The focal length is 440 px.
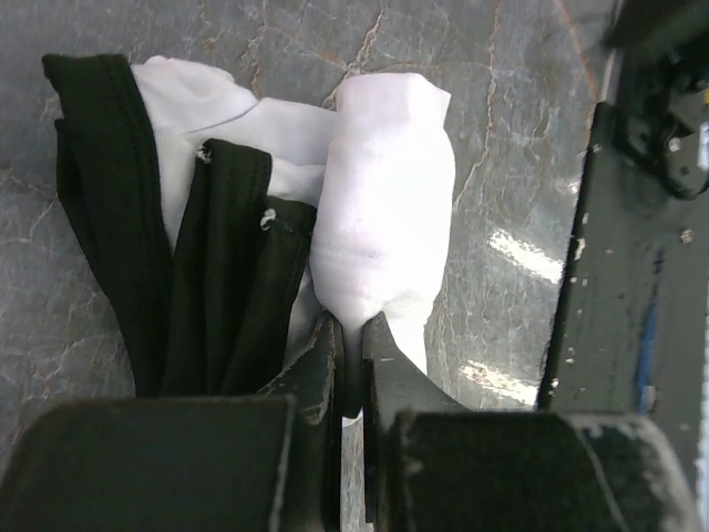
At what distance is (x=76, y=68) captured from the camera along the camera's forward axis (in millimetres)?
109

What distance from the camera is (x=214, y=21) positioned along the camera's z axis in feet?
0.523

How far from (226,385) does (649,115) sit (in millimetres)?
281

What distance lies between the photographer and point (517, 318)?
0.658 ft

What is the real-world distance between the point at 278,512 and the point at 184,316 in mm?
93

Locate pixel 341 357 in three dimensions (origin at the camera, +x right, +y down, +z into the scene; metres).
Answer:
(-0.004, 0.021, 0.102)

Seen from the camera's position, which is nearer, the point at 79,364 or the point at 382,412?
the point at 382,412

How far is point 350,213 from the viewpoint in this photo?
0.416 feet

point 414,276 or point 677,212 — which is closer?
point 414,276

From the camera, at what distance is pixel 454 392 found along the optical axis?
0.179m

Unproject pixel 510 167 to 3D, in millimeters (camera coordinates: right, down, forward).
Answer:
(74, -49, 214)

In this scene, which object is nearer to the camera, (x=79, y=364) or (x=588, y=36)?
(x=79, y=364)

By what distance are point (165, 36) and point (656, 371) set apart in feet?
0.914

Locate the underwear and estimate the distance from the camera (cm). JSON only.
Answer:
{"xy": [382, 200], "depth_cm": 12.9}

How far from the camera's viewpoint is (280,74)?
0.168 meters

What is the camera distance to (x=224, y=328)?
0.120 metres

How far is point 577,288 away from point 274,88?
6.81 inches

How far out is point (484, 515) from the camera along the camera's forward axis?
0.097 feet
